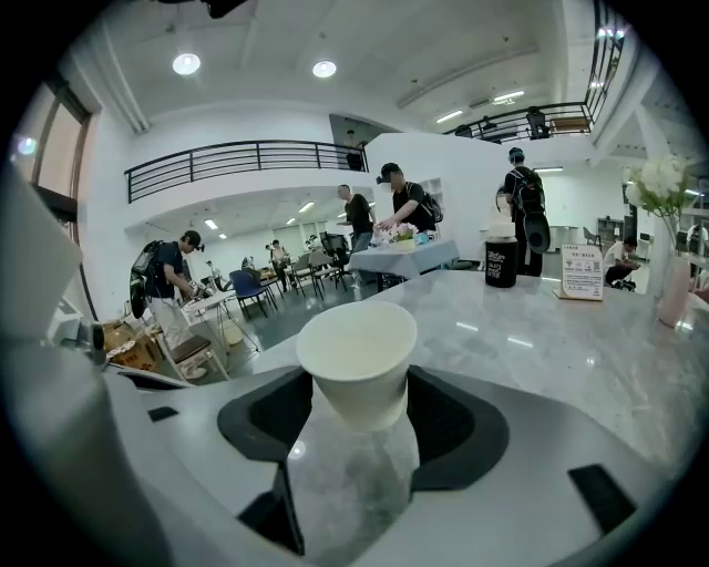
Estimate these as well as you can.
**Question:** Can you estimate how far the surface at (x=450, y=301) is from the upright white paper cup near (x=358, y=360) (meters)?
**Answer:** 0.340 meters.

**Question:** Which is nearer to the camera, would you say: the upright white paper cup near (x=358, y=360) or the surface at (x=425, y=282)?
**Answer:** The upright white paper cup near (x=358, y=360).

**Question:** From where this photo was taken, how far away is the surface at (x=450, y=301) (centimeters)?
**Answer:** 34.4 centimeters.

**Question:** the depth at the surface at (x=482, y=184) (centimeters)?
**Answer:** 235.2 centimeters.

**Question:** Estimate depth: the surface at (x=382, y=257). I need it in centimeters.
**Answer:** 126.0 centimeters.

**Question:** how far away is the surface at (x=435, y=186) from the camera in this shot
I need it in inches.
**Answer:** 117.6 inches.

